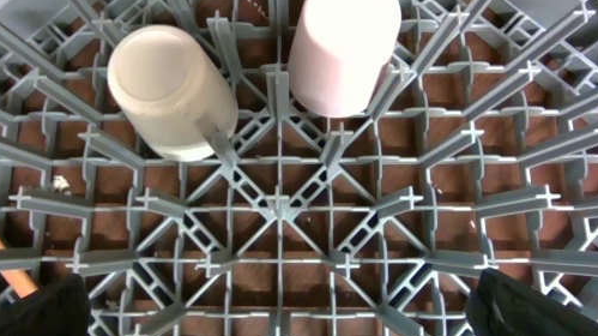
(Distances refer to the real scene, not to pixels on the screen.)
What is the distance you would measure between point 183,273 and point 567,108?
1.044ft

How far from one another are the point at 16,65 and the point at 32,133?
0.208 feet

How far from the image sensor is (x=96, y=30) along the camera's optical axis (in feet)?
1.01

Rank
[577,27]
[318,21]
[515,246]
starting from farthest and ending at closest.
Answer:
1. [515,246]
2. [577,27]
3. [318,21]

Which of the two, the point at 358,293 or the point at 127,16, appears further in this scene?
the point at 127,16

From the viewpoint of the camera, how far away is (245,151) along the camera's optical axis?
0.30 metres

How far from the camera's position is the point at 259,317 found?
11.37 inches

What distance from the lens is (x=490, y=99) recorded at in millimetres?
284

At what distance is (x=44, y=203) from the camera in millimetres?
230

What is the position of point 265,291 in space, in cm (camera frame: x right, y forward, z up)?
(-2.6, 29.4, -9.3)

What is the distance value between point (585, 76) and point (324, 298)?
0.27m

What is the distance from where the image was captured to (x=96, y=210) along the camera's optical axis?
29.1 centimetres

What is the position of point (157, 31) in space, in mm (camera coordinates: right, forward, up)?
(-82, 218, 79)

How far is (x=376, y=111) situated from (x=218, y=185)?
13.6 centimetres

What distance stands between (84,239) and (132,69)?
14.8cm

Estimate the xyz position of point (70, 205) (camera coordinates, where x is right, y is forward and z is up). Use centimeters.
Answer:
(-15.8, 25.8, -2.6)

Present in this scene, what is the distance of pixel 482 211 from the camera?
11.51 inches

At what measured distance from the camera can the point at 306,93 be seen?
283mm

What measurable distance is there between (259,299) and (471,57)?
262mm

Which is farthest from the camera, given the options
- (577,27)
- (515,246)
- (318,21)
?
(515,246)

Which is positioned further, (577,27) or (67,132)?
(67,132)

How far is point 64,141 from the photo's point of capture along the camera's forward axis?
0.31m
